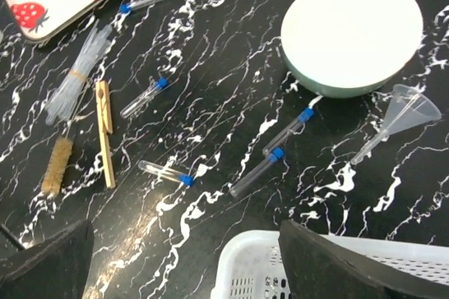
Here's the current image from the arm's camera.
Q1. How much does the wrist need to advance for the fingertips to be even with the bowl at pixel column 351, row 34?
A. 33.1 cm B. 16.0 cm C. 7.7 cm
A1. A

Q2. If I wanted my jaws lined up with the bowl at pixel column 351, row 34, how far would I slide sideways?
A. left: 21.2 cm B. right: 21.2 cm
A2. B

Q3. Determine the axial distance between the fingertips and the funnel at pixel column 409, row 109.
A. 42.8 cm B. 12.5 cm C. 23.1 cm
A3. C

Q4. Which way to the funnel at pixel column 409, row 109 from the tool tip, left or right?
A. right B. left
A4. A

